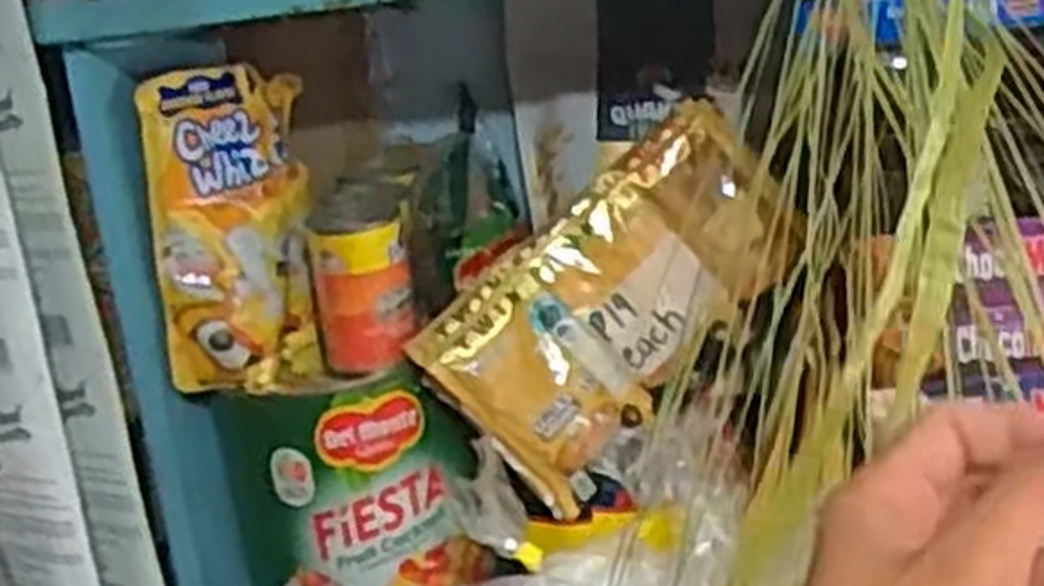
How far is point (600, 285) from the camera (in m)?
0.688
